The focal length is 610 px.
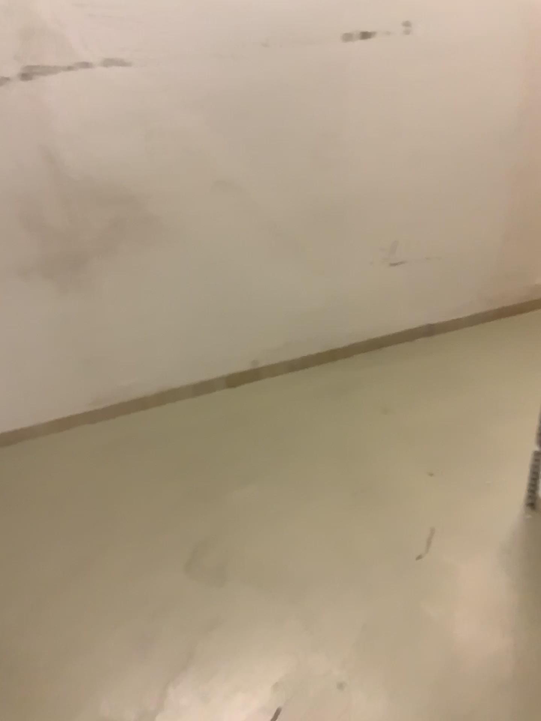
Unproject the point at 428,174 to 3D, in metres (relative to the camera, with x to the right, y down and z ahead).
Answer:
(0.68, -0.77, 2.62)

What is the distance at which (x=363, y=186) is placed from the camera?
8.32ft

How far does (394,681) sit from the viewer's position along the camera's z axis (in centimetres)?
148

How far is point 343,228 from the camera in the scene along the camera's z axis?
2.59 metres

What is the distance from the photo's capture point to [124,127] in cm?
211

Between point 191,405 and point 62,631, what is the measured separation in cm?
110

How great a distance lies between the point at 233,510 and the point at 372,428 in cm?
65

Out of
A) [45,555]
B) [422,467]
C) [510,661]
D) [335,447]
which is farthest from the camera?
[335,447]

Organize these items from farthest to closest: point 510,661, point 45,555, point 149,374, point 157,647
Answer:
point 149,374
point 45,555
point 157,647
point 510,661

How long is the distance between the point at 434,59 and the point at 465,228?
755mm

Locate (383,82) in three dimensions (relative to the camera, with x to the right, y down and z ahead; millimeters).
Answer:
(444, -1056, 2375)

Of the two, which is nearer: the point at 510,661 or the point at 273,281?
the point at 510,661

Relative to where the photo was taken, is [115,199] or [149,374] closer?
[115,199]

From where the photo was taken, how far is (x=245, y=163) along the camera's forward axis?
7.62 feet

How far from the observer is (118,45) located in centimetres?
200

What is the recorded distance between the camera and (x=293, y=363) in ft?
9.21

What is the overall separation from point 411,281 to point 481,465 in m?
1.03

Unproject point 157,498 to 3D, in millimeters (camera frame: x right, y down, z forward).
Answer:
(-391, 513, 2141)

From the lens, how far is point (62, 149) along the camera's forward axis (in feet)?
6.80

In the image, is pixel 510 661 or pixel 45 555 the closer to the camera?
pixel 510 661

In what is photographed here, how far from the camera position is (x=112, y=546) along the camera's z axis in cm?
196

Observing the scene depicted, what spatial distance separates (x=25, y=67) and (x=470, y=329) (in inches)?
87.2

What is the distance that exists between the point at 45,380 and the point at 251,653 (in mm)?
1360
